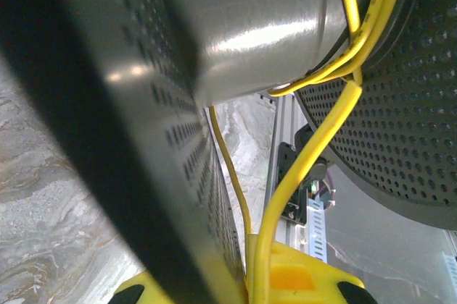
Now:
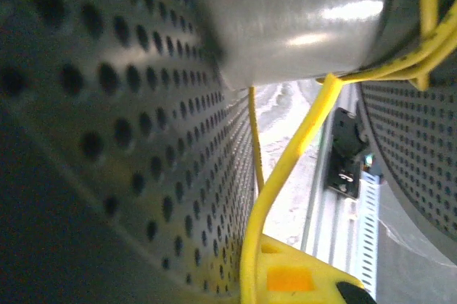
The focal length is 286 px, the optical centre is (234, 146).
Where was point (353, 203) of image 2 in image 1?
[302, 228]
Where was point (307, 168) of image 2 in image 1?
[256, 200]
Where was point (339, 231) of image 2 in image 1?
hidden
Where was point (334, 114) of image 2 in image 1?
[278, 147]
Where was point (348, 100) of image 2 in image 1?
[290, 133]
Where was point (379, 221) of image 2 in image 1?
[326, 243]
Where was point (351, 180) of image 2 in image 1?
[298, 207]
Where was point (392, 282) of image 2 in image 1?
hidden
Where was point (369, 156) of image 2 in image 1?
[313, 184]
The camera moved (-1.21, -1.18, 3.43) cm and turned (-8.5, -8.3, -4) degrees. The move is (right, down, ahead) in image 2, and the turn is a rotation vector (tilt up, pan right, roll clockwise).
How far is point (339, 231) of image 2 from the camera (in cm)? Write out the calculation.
In image 1: hidden, so can't triangulate
Depth ≈ 47.9 cm
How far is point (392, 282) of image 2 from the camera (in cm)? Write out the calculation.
In image 1: hidden, so can't triangulate
Depth ≈ 46.7 cm
